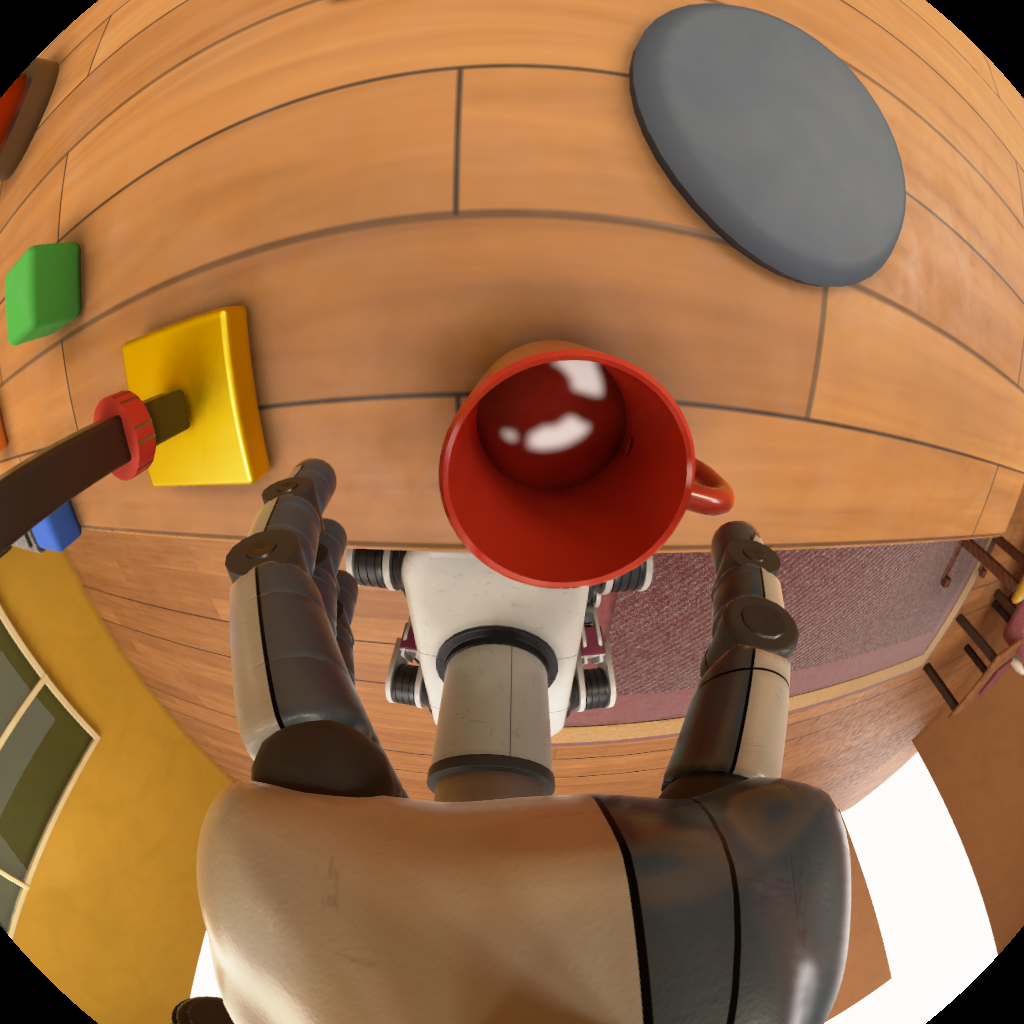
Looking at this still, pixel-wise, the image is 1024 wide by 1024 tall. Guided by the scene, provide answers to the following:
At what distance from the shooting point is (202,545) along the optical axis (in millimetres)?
1191

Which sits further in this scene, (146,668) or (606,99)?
(146,668)

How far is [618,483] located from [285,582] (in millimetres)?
150

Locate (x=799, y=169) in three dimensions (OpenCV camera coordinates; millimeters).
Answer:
(141, -168, 105)

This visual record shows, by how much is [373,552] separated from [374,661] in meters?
1.05

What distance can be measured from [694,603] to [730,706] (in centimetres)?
131.2

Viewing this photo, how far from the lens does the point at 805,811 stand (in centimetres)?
2.7

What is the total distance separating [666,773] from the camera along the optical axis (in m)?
0.06

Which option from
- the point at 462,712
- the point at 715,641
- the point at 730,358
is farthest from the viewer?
the point at 462,712

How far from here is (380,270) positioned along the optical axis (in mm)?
158

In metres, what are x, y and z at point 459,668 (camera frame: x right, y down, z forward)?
(-0.074, 0.221, 0.529)

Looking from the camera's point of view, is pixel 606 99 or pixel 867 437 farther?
pixel 867 437

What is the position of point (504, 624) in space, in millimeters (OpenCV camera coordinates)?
(-11, 163, 560)

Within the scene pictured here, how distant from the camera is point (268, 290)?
159mm

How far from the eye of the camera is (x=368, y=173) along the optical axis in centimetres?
13.3

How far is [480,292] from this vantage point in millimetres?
165

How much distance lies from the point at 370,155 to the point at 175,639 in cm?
235.2

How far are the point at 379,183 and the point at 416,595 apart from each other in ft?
1.62

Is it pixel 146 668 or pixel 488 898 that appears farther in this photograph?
pixel 146 668

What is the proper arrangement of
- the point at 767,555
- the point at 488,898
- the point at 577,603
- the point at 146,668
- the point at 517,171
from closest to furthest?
the point at 488,898
the point at 767,555
the point at 517,171
the point at 577,603
the point at 146,668

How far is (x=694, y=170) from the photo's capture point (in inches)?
4.65

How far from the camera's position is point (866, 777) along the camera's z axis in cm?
304.8

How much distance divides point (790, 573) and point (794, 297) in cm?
135.0
